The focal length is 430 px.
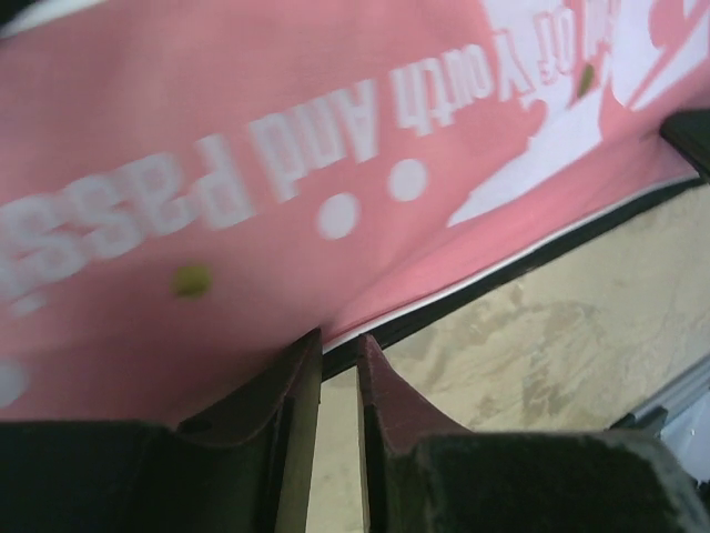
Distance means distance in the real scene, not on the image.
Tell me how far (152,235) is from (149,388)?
0.161 ft

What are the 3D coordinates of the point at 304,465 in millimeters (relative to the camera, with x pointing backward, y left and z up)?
(-103, 14, -47)

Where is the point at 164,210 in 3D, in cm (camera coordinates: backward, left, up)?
(-11.4, 5.2, 1.6)

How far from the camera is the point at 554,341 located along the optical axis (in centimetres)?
28.9

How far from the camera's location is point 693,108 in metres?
0.24

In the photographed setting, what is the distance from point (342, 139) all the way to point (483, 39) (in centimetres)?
6.1

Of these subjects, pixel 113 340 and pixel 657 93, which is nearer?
pixel 113 340

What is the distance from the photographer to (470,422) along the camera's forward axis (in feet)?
0.86

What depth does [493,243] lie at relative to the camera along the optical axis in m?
0.20

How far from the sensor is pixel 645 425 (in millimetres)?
465

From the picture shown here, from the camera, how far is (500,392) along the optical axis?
0.27 meters

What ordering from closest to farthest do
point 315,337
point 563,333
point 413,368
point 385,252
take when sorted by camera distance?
point 315,337, point 385,252, point 413,368, point 563,333

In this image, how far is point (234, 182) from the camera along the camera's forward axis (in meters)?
0.12

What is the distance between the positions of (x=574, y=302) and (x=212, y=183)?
251 millimetres

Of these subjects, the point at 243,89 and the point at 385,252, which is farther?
the point at 385,252

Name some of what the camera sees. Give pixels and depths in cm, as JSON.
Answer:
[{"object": "bag", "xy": [332, 133], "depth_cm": 13.1}]

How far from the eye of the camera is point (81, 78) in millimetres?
95

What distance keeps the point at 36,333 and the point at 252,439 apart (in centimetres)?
8.1
